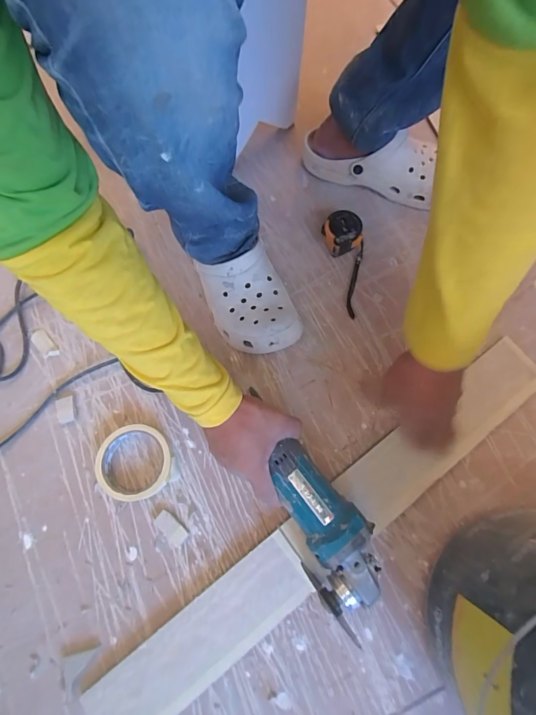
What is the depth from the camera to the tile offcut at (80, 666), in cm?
41.7
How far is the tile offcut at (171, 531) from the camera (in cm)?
45.8
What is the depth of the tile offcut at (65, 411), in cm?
50.4
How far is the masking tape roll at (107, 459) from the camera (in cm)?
47.2
